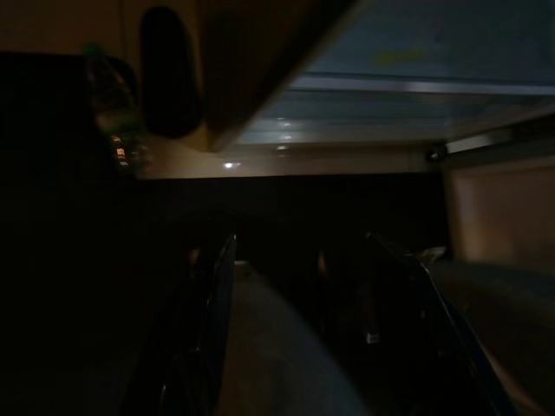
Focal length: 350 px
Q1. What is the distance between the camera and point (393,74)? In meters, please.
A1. It's 0.416m away.

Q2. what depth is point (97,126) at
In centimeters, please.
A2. It's about 54.6cm away.

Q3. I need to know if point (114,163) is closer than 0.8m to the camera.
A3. Yes.

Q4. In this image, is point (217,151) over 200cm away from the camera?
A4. No.

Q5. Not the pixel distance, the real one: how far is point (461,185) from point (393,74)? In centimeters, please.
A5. About 38.0cm, straight-line.

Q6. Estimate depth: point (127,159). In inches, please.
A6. Its depth is about 22.0in.

